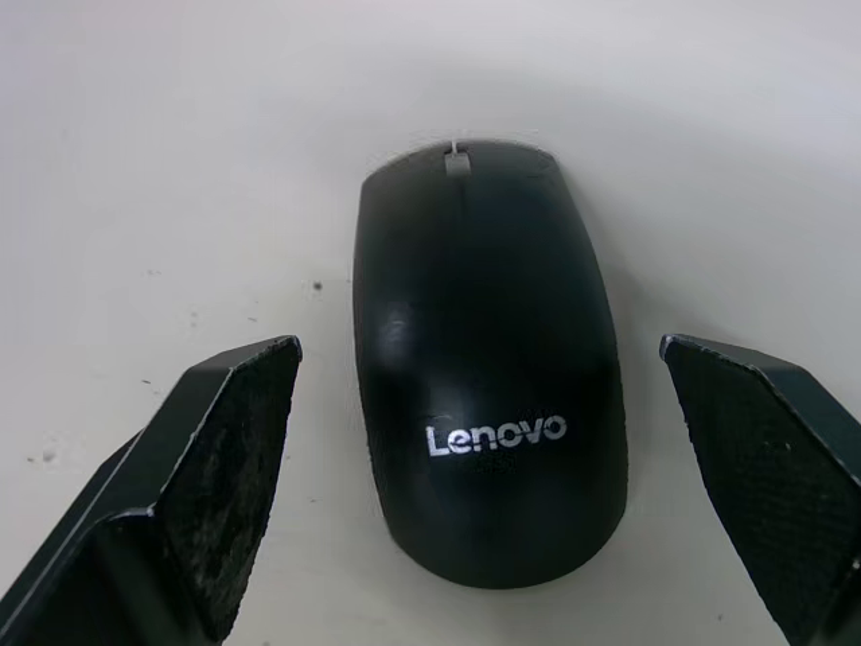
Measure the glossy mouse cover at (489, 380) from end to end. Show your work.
Real size ≈ 10.5 cm
Opposite edges: (459, 144), (516, 586)
Apparent size = √((516 - 459)² + (586 - 144)²) = 446 px
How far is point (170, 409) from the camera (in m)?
0.065
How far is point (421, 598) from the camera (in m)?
0.106
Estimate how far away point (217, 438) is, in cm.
6.5
